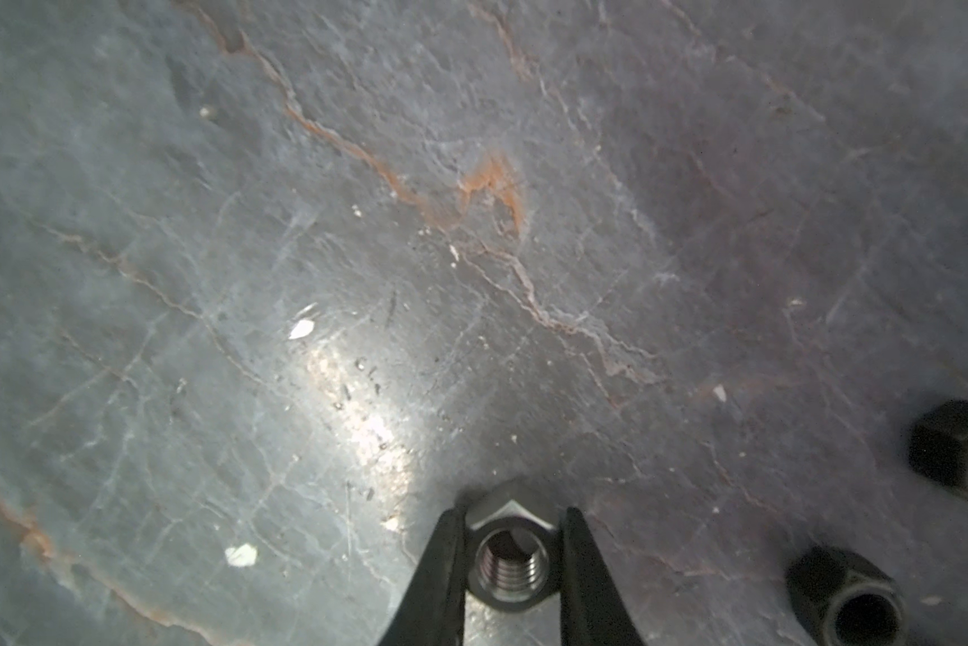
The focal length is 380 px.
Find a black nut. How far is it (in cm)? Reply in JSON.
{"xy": [845, 597], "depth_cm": 8.9}
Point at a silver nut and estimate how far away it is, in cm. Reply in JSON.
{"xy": [513, 523], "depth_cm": 8.7}
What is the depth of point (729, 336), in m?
0.096
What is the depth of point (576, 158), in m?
0.092
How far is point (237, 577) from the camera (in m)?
0.101
